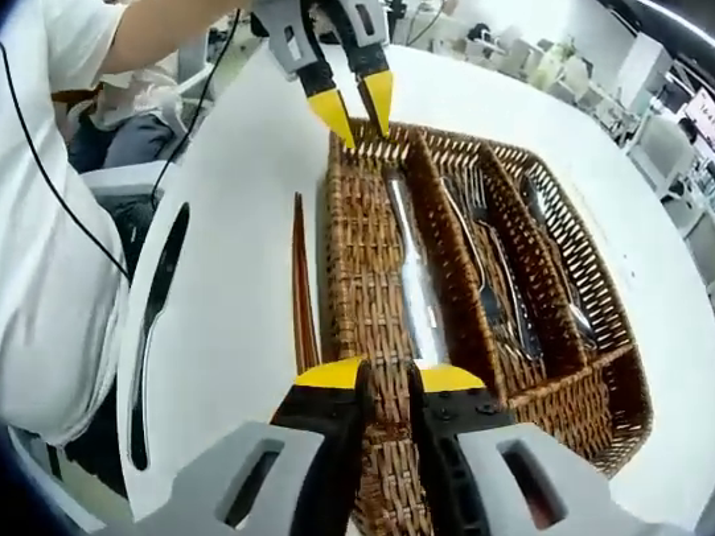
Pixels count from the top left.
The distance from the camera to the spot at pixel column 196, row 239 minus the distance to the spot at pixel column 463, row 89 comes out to -25.6cm.
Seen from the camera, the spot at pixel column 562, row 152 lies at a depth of 41.3cm.
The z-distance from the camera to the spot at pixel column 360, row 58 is 14.6cm.
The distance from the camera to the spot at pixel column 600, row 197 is 36.3cm.
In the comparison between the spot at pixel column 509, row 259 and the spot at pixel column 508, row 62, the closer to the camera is the spot at pixel column 509, row 259.
